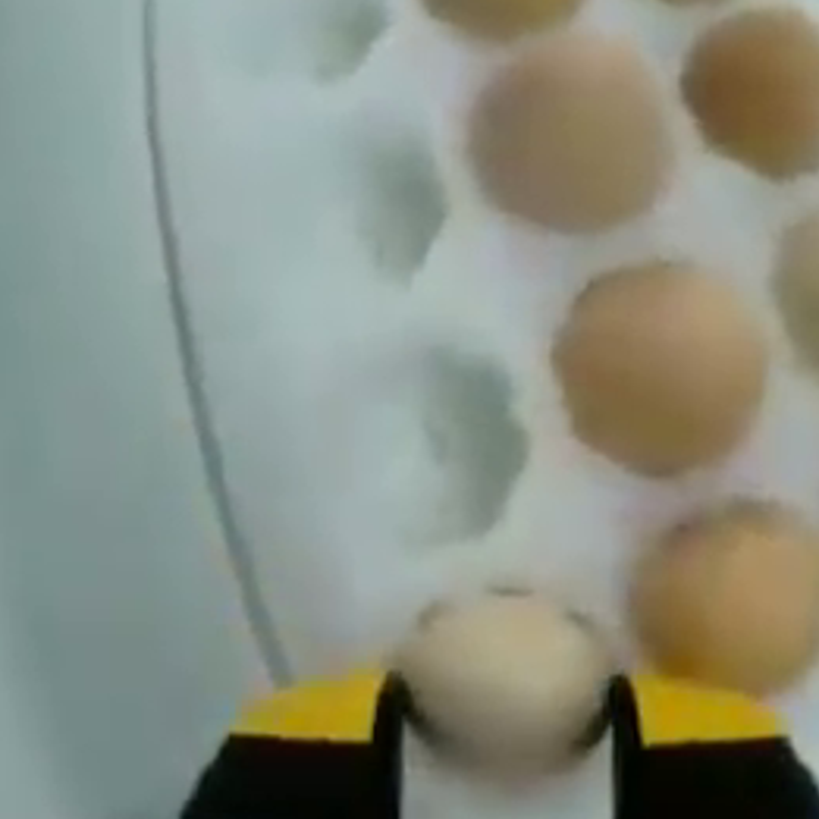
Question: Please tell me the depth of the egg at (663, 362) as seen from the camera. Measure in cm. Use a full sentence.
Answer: In this image, the depth of the egg at (663, 362) is roughly 12.0 centimeters.

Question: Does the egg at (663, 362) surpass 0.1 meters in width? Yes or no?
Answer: no

